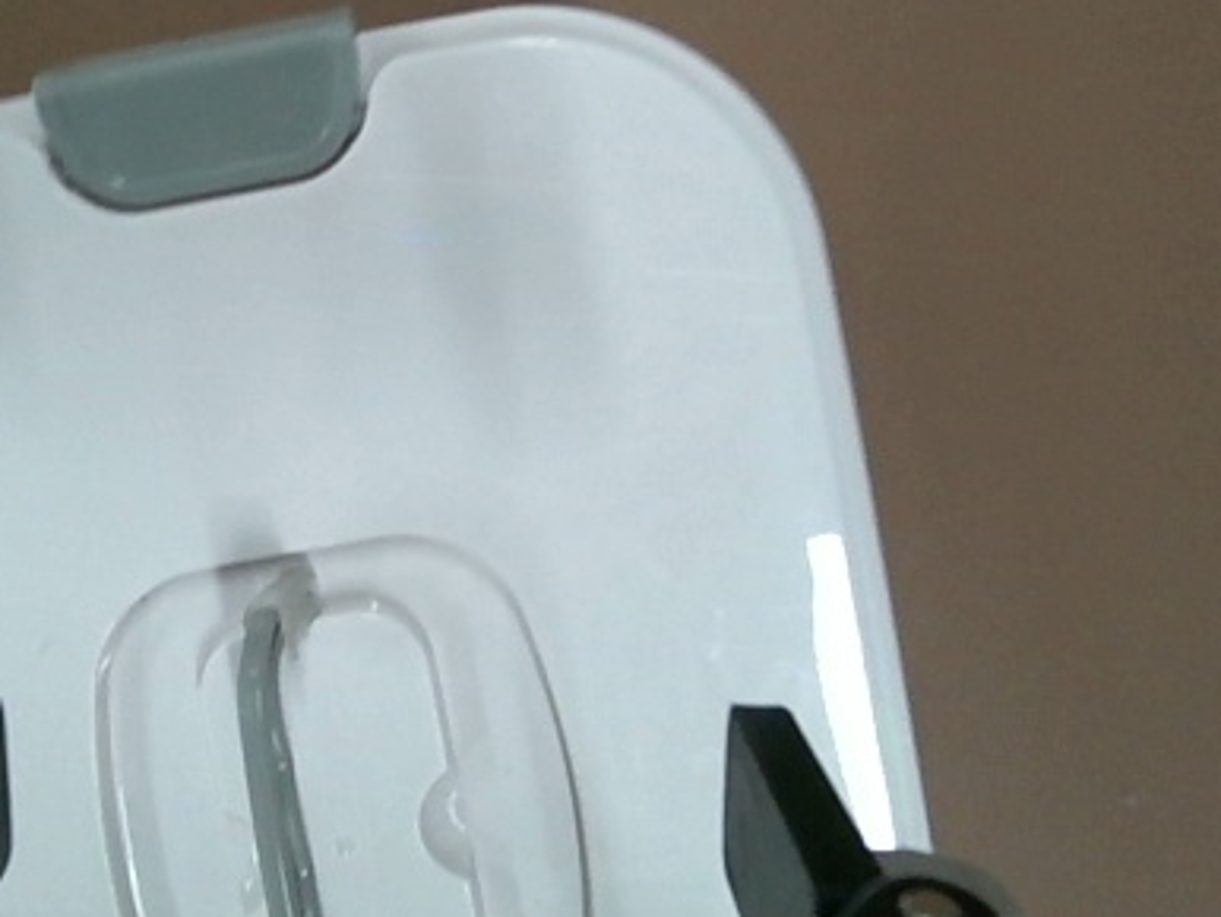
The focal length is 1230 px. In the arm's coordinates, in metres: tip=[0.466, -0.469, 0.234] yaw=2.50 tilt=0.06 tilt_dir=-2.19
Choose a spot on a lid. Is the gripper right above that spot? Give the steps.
Lid: pixel (365, 475)
Going straight down, the gripper lands at: (394, 605)
Error right in the picture ≈ -0.005 m
Error up in the picture ≈ 0.027 m
Picture right, in the arm's axes = (cos(yaw), sin(yaw)) = (cos(2.50), sin(2.50)) = (-0.801, 0.598)
Picture up, in the arm's axes = (-sin(yaw), cos(yaw)) = (-0.598, -0.801)
Move = error right · picture right + error up · picture up = -0.005 · (-0.801, 0.598) + 0.027 · (-0.598, -0.801) = (-0.012, -0.025) m
Goal = tip + move = (0.466, -0.469) + (-0.012, -0.025) = (0.454, -0.494) m
Length of the move = √((-0.012)² + (-0.025)²) = 0.028 m
Lined up (within 0.02 m)? 0.028 ≥ 0.02, so no
